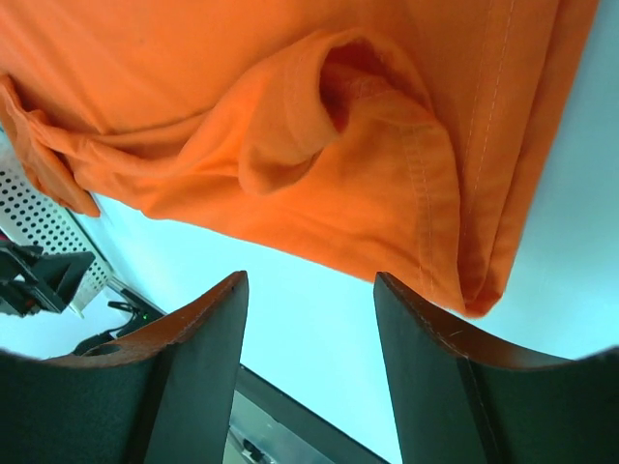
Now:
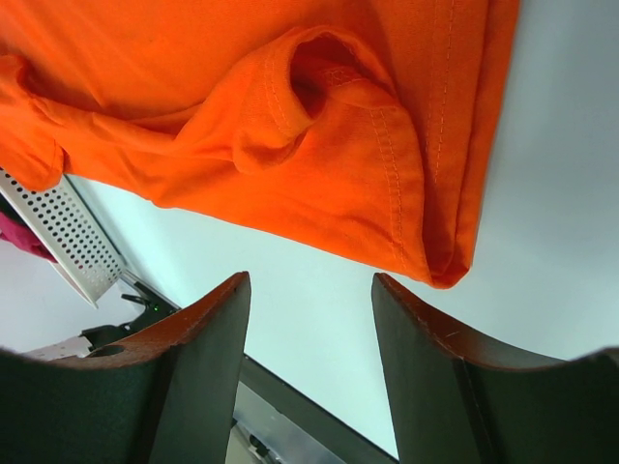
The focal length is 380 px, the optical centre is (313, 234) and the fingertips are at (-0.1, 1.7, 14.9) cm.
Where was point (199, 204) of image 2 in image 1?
[195, 216]
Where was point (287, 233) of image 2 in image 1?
[295, 250]
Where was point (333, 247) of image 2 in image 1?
[347, 268]
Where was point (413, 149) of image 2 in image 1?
[449, 169]
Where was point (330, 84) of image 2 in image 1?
[358, 96]
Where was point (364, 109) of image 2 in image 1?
[393, 125]
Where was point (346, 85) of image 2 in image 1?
[375, 97]
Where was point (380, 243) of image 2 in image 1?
[405, 267]
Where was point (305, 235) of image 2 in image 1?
[315, 253]
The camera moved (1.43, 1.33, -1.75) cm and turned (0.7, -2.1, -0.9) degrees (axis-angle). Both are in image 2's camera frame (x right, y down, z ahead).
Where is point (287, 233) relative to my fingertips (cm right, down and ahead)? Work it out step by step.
Match in image 1: (295, 250)
Lens distortion: small
Corrected for the turn = (295, 250) rotated by (-0.7, 2.1, 0.9) degrees = (309, 254)
Disparity in x = 309 - 287 = 22 px
Pixels from centre = 309 - 313 = -4 px
Depth = (focal length · move right - pixels from centre · move ahead) / disparity = (380 · 1.43 - (-4) · (-1.75)) / 22 = (543.4 - 7) / 22 = 536.4 / 22 = 24.4 cm
Right of the camera = (x - centre x) · depth / focal length = (287 - 313) · 24.4 / 380 = -1.7 cm
Down from the camera = (y - centre y) · depth / focal length = (233 - 234) · 24.4 / 380 = -0.1 cm
Offset = (right, down, depth) - fingertips = (-1.7, -0.1, 24.4) - (-0.1, 1.7, 14.9) = (-1.6, -1.8, 9.5) cm
Would closing now pinch that exact spot? no
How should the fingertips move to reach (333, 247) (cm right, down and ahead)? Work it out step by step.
Match in image 1: (347, 268)
Lens distortion: small
Corrected for the turn = (347, 268) rotated by (-0.7, 2.1, 0.9) degrees = (361, 273)
Disparity in x = 361 - 333 = 28 px
Pixels from centre = 361 - 313 = 48 px
Depth = (focal length · move right - pixels from centre · move ahead) / disparity = (380 · 1.43 - 48 · (-1.75)) / 28 = (543.4 - (-84)) / 28 = 627.4 / 28 = 22.4 cm
Right of the camera = (x - centre x) · depth / focal length = (333 - 313) · 22.4 / 380 = 1.2 cm
Down from the camera = (y - centre y) · depth / focal length = (247 - 234) · 22.4 / 380 = 0.8 cm
Offset = (right, down, depth) - fingertips = (1.2, 0.8, 22.4) - (-0.1, 1.7, 14.9) = (1.3, -0.9, 7.5) cm
Would closing now pinch that exact spot? no
